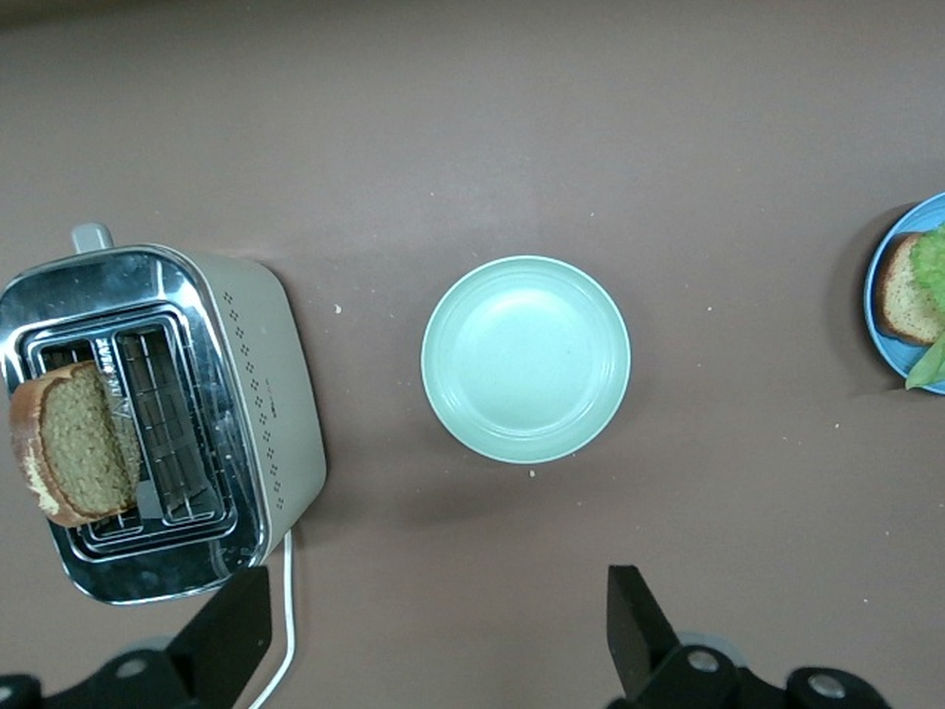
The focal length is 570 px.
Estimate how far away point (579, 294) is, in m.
0.544
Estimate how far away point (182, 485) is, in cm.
40.3
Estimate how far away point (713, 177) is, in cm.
54.8
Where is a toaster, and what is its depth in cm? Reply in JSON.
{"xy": [188, 336], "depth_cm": 38.1}
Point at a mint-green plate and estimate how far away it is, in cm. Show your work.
Position in the image: (526, 340)
Edges: (452, 286), (599, 433)
Size in pixels = √((599 - 452)² + (433 - 286)²) = 208 px
Physical size ≈ 19.8 cm
Distance = focal length × physical size / size in pixels = 570 × 19.8 / 208 = 54.3 cm
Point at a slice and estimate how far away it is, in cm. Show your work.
Position in the image: (80, 471)
Edges: (42, 377), (106, 516)
Size in pixels = √((106 - 42)² + (516 - 377)²) = 153 px
Physical size ≈ 9.9 cm
Distance = focal length × physical size / size in pixels = 570 × 9.9 / 153 = 36.9 cm
